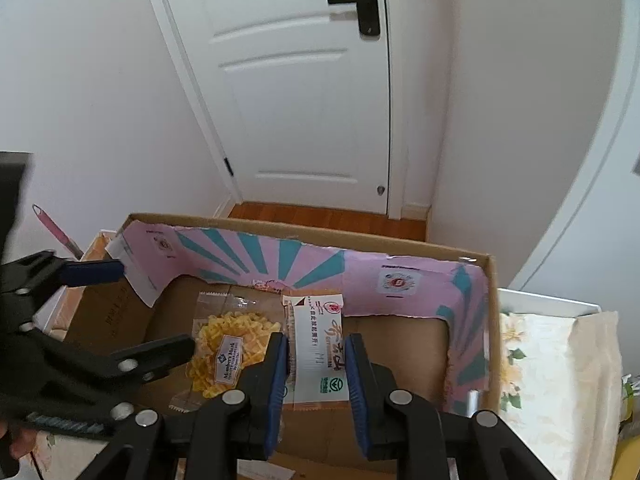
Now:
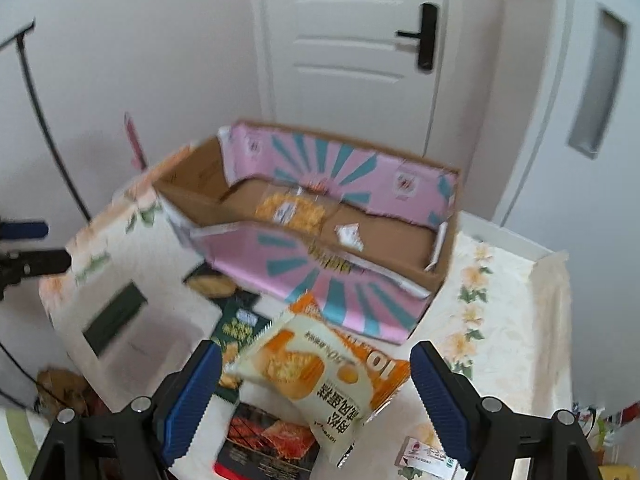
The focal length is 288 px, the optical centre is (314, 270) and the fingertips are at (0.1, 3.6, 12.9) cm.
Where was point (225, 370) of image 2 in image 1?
out of view
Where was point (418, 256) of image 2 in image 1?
[430, 369]
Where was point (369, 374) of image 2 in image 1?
out of view
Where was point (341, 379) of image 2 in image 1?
out of view
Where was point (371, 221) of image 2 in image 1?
[353, 323]
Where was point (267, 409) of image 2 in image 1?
out of view
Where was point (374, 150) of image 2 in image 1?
[336, 247]
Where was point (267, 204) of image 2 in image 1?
[202, 338]
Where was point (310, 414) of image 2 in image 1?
out of view
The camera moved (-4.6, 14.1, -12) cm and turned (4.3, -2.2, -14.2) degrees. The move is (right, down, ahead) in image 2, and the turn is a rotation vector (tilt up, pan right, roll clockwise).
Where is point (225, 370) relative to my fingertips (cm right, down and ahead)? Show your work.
Match in image 1: out of view, so can't triangulate
Depth by eye: about 23.1 cm
Right of the camera: about -7.7 cm
Down from the camera: about 8.7 cm
Offset = (right, down, depth) - fingertips = (-7.7, 8.7, 23.1) - (0.1, 3.6, 12.9) = (-7.8, 5.1, 10.2) cm
Is that point where the fingertips would close? no
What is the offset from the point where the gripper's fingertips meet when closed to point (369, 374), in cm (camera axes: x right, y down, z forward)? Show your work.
Match in image 1: out of view, so can't triangulate
Depth by eye: about 20.4 cm
Right of the camera: about 4.2 cm
Down from the camera: about 7.9 cm
Offset = (right, down, depth) - fingertips = (4.2, 7.9, 20.4) - (0.1, 3.6, 12.9) = (4.1, 4.3, 7.5) cm
Is that point where the fingertips would close? no
